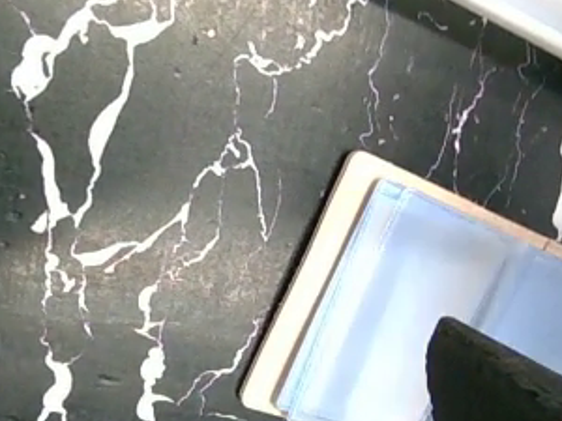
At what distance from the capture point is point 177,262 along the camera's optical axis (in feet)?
0.832

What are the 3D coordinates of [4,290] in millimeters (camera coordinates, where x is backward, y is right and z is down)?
(-233, -90, 26)

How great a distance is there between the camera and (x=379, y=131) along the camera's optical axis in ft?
0.897

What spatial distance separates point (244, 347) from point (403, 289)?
6.4cm

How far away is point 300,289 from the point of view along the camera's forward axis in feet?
0.885

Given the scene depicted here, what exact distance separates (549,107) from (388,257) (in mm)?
91

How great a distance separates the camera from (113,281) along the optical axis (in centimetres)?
24.6

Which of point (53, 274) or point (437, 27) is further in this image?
point (437, 27)

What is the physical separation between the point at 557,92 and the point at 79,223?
192 mm

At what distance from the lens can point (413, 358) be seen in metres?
0.290

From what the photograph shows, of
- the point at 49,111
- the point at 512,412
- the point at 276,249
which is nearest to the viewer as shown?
the point at 512,412

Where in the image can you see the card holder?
[454,311]

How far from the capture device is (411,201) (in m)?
0.275

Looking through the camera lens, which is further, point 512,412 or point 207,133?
point 207,133

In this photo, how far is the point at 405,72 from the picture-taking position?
0.893 ft

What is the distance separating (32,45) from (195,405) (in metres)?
0.139

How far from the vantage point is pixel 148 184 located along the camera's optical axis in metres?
0.244

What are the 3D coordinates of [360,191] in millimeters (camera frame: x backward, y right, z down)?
(-270, 28, -7)
